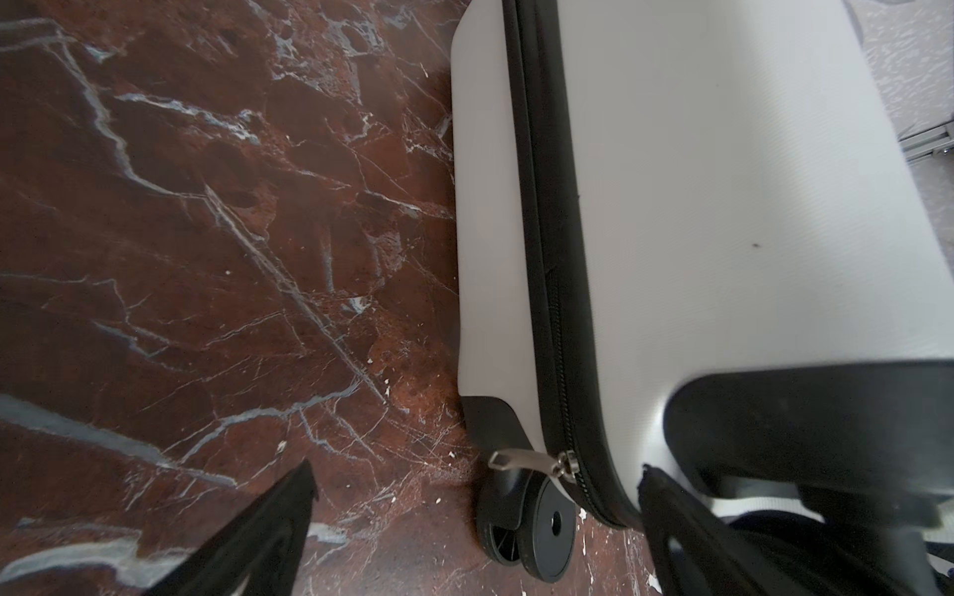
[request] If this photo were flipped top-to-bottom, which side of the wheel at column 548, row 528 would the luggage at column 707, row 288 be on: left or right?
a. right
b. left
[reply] a
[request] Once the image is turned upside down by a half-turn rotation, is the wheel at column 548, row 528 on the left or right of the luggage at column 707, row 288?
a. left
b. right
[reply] b
